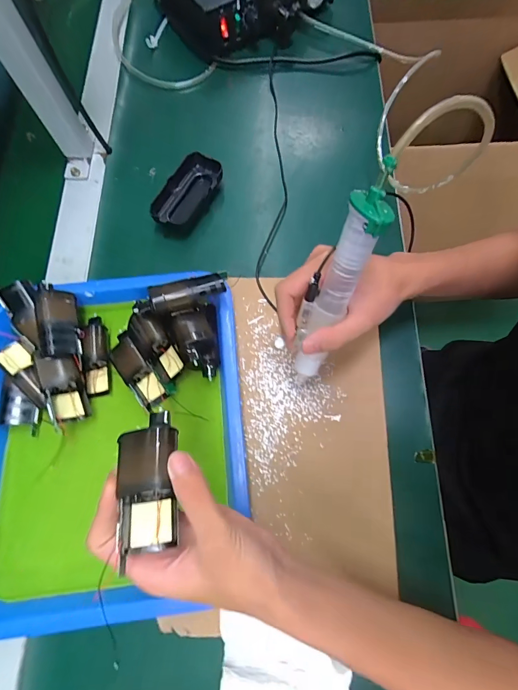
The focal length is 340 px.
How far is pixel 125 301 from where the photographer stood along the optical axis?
410 millimetres

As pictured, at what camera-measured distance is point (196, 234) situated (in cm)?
46.6

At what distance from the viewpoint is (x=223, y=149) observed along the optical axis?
52.4 cm

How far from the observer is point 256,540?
21.9 cm

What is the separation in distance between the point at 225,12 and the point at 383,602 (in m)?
0.76

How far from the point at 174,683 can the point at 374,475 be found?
273 mm

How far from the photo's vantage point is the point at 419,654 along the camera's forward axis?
220 millimetres

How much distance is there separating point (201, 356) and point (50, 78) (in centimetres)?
37.0

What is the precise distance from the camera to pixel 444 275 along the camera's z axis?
0.32m

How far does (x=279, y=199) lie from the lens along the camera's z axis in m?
0.47

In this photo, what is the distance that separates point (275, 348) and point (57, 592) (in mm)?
308

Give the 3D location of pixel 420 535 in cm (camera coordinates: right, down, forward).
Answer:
(15.8, 18.7, 30.2)

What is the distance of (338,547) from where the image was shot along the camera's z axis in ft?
1.01

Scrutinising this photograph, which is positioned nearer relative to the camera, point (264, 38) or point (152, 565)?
point (152, 565)

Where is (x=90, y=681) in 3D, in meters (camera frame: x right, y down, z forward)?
(-0.156, 0.317, 0.303)

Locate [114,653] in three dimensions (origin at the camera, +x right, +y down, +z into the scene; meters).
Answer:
(-0.140, 0.303, 0.317)

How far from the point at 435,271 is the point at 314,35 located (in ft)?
1.65

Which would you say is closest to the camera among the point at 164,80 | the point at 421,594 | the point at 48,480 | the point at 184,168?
the point at 421,594

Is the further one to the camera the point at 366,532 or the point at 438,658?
the point at 366,532

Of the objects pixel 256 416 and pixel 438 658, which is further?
pixel 256 416

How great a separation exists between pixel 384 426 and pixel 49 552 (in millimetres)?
343

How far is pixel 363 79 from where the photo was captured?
22.53 inches

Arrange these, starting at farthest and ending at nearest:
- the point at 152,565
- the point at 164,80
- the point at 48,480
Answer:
1. the point at 164,80
2. the point at 48,480
3. the point at 152,565
